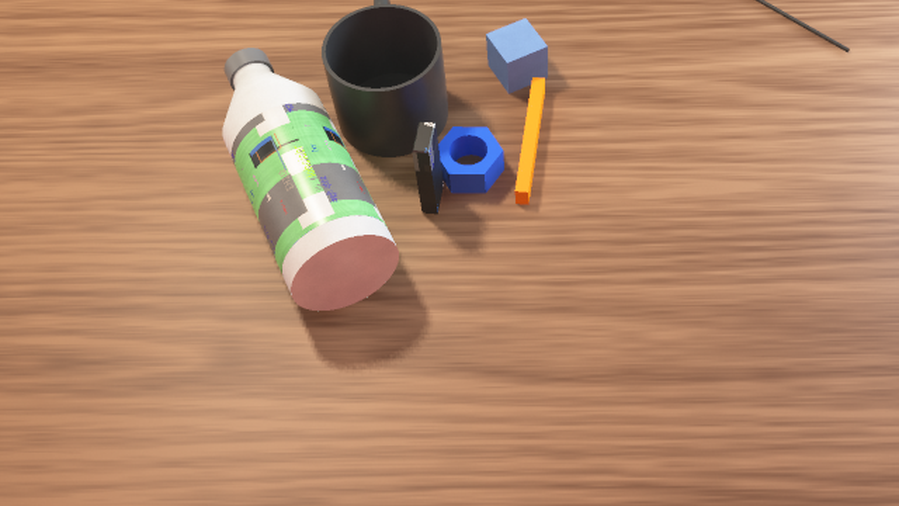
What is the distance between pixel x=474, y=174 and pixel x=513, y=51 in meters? 0.10
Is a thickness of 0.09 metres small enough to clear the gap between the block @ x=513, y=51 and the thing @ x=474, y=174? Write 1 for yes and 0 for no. 0
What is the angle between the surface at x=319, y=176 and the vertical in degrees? 77
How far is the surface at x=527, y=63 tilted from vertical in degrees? 1
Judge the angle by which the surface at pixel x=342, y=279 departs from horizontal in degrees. 90
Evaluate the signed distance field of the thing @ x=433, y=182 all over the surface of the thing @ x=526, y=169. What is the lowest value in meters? 0.05
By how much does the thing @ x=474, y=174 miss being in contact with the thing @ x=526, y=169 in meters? 0.01
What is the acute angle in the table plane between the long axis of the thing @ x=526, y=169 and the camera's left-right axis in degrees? 81
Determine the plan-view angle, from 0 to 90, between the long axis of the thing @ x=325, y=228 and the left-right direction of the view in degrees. 66
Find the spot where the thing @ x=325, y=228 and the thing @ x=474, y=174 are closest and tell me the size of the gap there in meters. 0.05
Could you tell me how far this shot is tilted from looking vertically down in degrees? 34
